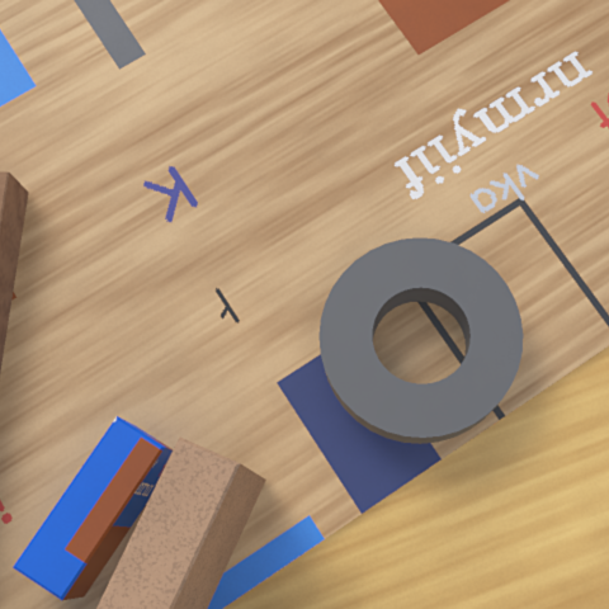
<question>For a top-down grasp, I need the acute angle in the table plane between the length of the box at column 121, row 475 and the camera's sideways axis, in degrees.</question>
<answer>57°</answer>
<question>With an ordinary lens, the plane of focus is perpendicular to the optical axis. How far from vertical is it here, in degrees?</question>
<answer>76°</answer>
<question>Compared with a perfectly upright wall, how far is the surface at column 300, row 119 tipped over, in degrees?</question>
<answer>90°</answer>
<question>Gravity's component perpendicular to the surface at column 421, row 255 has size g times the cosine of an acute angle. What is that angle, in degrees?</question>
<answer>0°</answer>
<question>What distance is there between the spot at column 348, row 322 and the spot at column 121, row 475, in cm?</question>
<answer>8.5cm</answer>
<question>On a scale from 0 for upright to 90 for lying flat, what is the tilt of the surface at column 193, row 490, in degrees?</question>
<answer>90°</answer>
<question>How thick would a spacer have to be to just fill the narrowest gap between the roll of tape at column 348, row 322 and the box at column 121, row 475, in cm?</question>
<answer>5.5cm</answer>
